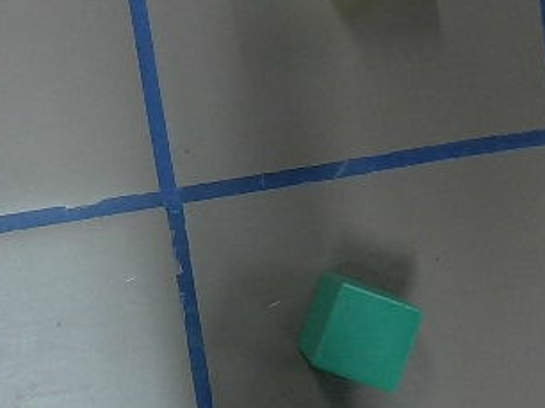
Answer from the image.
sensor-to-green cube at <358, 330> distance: 17.8 inches.
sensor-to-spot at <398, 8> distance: 19.7 inches.
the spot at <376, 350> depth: 17.9 inches.
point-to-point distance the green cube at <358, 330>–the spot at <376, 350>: 0.6 inches.
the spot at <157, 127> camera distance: 18.9 inches.
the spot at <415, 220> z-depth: 20.1 inches.
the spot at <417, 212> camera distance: 20.1 inches.
